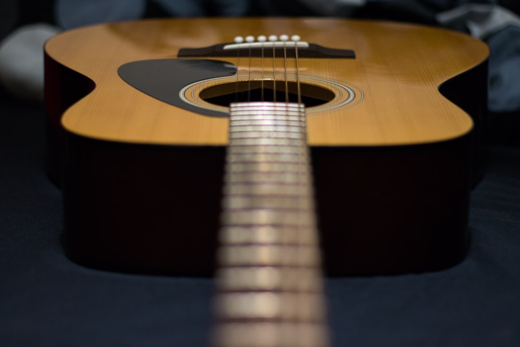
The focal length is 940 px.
| the acoustic guitar at column 285, row 105 / the sound hole at column 267, row 94 distance | 9.5 cm |
| the black pickguard camera distance | 74.8 cm |
| depth at the acoustic guitar at column 285, row 105 | 66.6 cm |
| farther target (the fret at column 270, row 279, the sound hole) | The sound hole |
| the sound hole real-world length | 10.5 cm |
| longest side of the fret at column 270, row 279 | 5.6 cm |
